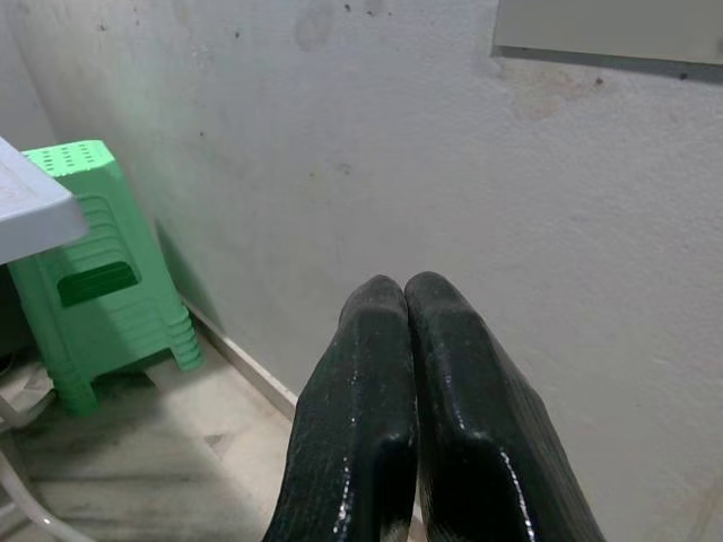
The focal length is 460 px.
Prompt: From the camera, how far is the surface at (455, 320)?
[1] 1.4 cm
[2] 4.2 cm
[3] 7.3 cm
[4] 2.4 cm
Response: 3

Prompt: Please estimate how far the surface at (220, 299) lies from the surface at (455, 320).
[1] 71.5 cm
[2] 111.3 cm
Response: 2

Prompt: Camera distance of the surface at (411, 129)?
[1] 48.5 cm
[2] 212.1 cm
[3] 101.4 cm
Response: 1

Prompt: How far is the surface at (334, 160) from where the picture was taken?
[1] 38.0 cm
[2] 24.1 cm
[3] 15.3 cm
[4] 60.0 cm
Response: 4

Prompt: Range to the surface at (465, 77)?
[1] 19.5 cm
[2] 41.5 cm
Response: 2

Prompt: depth from camera for the surface at (471, 178)
[1] 22.1 cm
[2] 45.3 cm
Response: 2

